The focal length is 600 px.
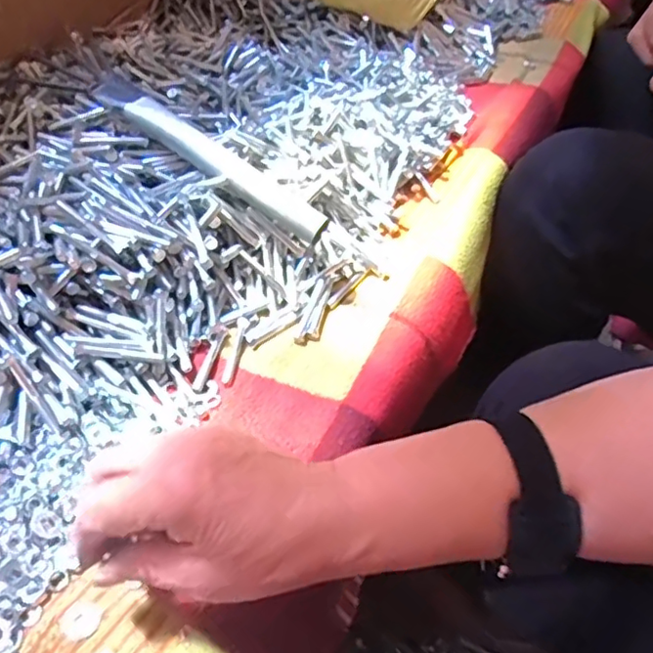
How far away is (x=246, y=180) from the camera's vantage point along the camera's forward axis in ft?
1.523

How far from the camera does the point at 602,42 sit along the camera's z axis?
39.36 inches

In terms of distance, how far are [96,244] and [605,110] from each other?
905mm

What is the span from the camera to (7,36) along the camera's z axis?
60.8 centimetres

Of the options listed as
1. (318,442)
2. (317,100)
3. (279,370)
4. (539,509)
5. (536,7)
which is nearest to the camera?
(539,509)

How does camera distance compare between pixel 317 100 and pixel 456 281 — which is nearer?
pixel 456 281

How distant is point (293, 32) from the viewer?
77.2 cm

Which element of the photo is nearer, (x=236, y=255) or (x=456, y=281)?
(x=236, y=255)

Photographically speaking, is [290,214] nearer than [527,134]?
Yes

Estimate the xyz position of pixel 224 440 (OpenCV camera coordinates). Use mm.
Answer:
(-49, 55, 290)

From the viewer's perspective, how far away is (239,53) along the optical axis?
0.670 m

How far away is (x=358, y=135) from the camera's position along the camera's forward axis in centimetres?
58.7

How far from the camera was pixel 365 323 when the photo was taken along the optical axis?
18.39 inches

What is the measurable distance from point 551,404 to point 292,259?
0.239 metres

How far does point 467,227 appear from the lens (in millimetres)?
571

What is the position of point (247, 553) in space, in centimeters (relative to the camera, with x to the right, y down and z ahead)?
(-3.5, 10.0, 26.5)

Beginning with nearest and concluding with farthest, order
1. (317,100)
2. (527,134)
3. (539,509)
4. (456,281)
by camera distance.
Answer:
(539,509)
(456,281)
(317,100)
(527,134)

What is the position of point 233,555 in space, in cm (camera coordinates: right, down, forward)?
(-4.1, 10.0, 26.3)

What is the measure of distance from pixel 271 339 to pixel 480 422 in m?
0.188

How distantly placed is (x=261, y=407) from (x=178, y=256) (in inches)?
5.22

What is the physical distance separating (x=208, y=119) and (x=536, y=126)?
1.256ft

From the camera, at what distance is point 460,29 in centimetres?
84.6

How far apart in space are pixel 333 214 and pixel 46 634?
38.1cm
